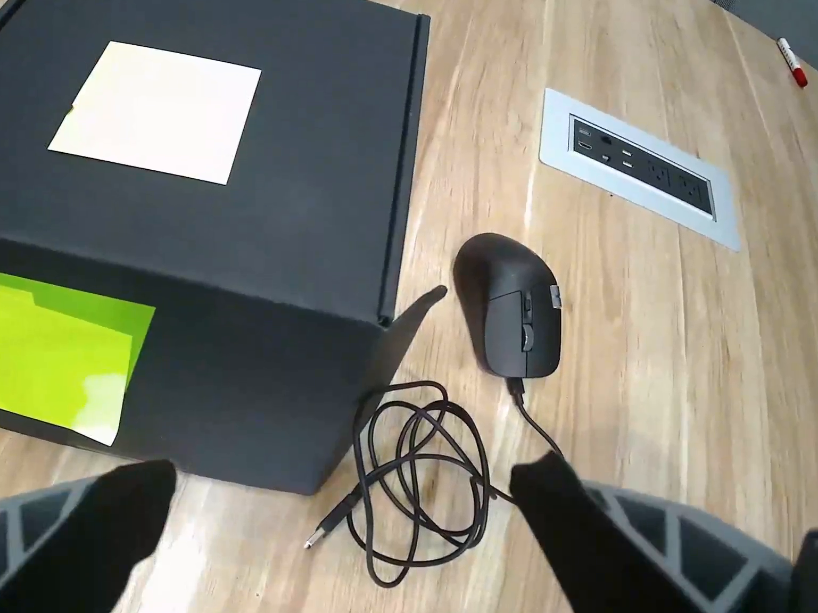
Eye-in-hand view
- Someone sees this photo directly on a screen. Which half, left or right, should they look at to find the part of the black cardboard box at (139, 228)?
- Left.
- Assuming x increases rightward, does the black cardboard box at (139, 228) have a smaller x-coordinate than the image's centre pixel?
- Yes.
